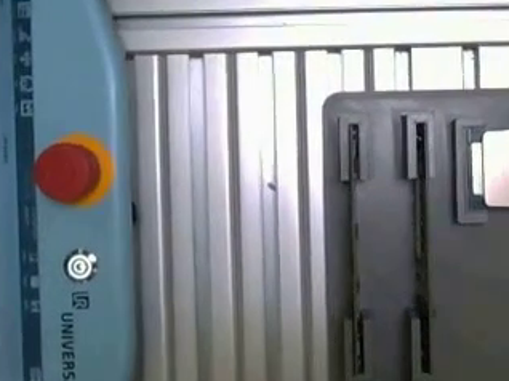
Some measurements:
(1) What width must the gripper clear to close on the red stop button (inches)? A rough figure will do.
Solution: 1 inch.
(2) From this vantage point, how far off is the red stop button?
Options: 12 inches | 6 inches
Solution: 12 inches
